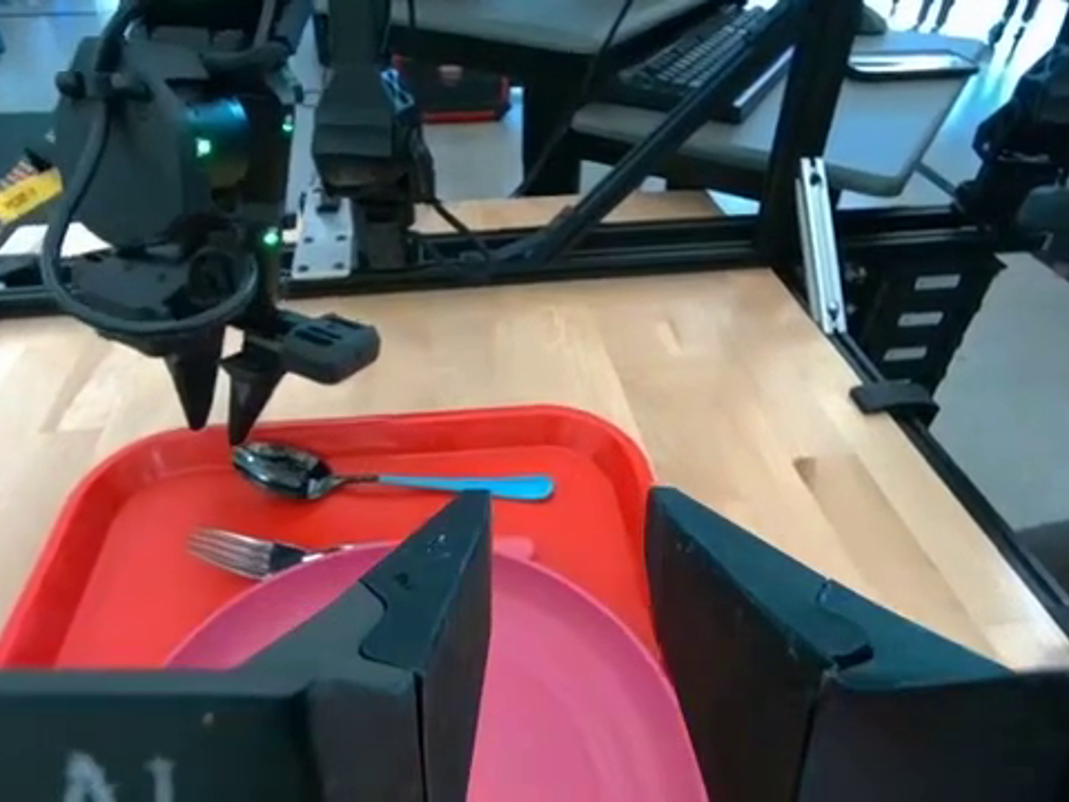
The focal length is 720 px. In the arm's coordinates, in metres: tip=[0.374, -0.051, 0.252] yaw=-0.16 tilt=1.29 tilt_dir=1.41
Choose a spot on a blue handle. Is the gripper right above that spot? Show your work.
Blue handle: pixel (515, 488)
Spot straight below the gripper: below the image
Error right in the image: about -0.006 m
Error up in the image: about 0.260 m
Image right, in the arm's axes = (cos(yaw), sin(yaw)) = (cos(-0.16), sin(-0.16)) = (0.987, -0.159)
Image up, in the arm's axes = (-sin(yaw), cos(yaw)) = (0.159, 0.987)
Move = error right * image right + error up * image up = -0.006 * (0.987, -0.159) + 0.260 * (0.159, 0.987) = (0.035, 0.258) m
Goal = tip + move = (0.374, -0.051) + (0.035, 0.258) = (0.409, 0.207) m
Distance to move = sqrt(0.035^2 + 0.258^2) = 0.260 m
Lined up (within 0.02 m)? 0.260 >= 0.02, so no
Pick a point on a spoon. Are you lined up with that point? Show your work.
Spoon: pixel (283, 468)
Spot straight below the gripper: below the image
Error right in the image: about -0.150 m
Error up in the image: about 0.262 m
Image right, in the arm's axes = (cos(yaw), sin(yaw)) = (cos(-0.16), sin(-0.16)) = (0.987, -0.159)
Image up, in the arm's axes = (-sin(yaw), cos(yaw)) = (0.159, 0.987)
Move = error right * image right + error up * image up = -0.150 * (0.987, -0.159) + 0.262 * (0.159, 0.987) = (-0.106, 0.282) m
Goal = tip + move = (0.374, -0.051) + (-0.106, 0.282) = (0.268, 0.231) m
Distance to move = sqrt((-0.106)^2 + 0.282^2) = 0.301 m
Lined up (within 0.02 m)? 0.301 >= 0.02, so no
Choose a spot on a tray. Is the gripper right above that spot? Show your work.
Tray: pixel (121, 598)
Spot straight below the gripper: below the image
Error right in the image: about -0.224 m
Error up in the image: about 0.180 m
Image right, in the arm's axes = (cos(yaw), sin(yaw)) = (cos(-0.16), sin(-0.16)) = (0.987, -0.159)
Image up, in the arm's axes = (-sin(yaw), cos(yaw)) = (0.159, 0.987)
Move = error right * image right + error up * image up = -0.224 * (0.987, -0.159) + 0.180 * (0.159, 0.987) = (-0.192, 0.213) m
Goal = tip + move = (0.374, -0.051) + (-0.192, 0.213) = (0.182, 0.162) m
Distance to move = sqrt((-0.192)^2 + 0.213^2) = 0.287 m
Lined up (within 0.02 m)? 0.287 >= 0.02, so no
